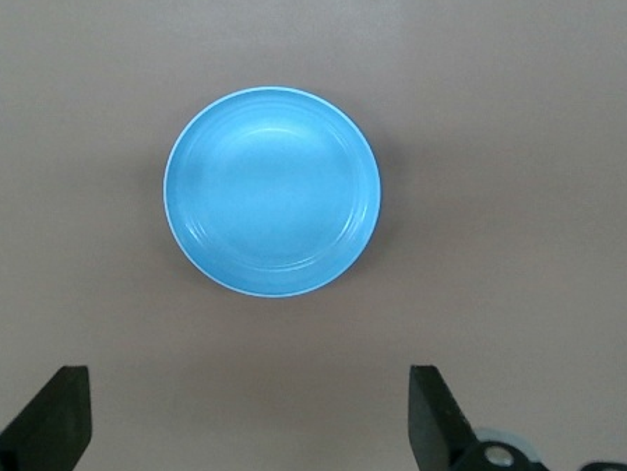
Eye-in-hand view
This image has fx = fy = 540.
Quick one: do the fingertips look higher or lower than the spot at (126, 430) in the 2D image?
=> higher
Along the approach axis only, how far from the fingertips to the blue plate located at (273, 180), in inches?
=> 13.9
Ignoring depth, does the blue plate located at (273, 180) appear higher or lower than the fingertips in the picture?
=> higher
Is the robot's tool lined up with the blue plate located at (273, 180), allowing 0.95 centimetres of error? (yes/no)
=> no
